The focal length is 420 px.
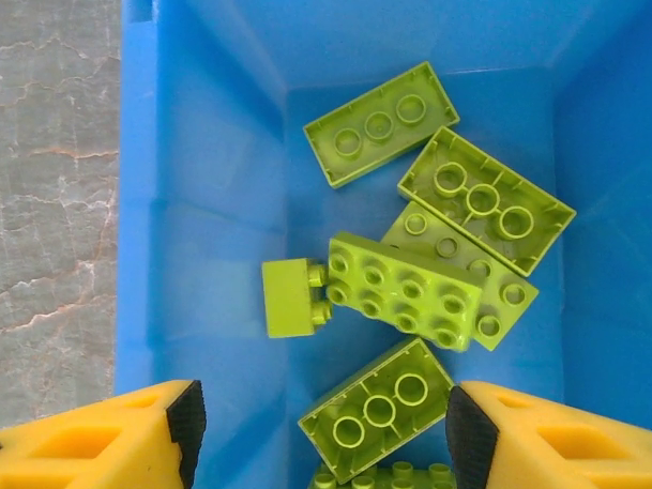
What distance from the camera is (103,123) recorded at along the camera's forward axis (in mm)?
235

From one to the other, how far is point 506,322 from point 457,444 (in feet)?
0.304

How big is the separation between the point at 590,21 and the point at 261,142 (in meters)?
0.130

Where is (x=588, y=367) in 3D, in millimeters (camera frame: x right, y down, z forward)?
(103, 48, 164)

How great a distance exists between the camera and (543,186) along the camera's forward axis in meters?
0.188

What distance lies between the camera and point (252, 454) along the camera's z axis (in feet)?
0.514

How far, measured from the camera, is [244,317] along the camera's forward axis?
155 mm

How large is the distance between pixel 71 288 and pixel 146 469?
204 millimetres

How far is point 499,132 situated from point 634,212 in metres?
0.072

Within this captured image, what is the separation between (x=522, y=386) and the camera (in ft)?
0.606

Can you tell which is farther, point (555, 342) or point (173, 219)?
point (555, 342)

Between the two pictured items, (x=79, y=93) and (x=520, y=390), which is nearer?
(x=520, y=390)

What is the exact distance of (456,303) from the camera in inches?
6.30

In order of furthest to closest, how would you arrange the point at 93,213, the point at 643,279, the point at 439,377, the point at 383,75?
the point at 93,213, the point at 383,75, the point at 439,377, the point at 643,279

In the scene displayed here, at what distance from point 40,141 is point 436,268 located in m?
0.235

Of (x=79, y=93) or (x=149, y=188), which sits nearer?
(x=149, y=188)

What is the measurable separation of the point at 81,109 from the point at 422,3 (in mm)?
197

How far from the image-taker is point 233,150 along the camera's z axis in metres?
0.150

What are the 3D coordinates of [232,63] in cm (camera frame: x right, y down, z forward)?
(-3.3, -6.4, 14.7)

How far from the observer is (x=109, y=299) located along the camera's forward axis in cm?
22.8

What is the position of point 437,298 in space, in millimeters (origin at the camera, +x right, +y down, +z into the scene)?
(43, 21, 164)

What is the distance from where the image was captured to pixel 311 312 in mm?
172

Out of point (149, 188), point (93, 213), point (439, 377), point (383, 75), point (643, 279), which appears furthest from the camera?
point (93, 213)
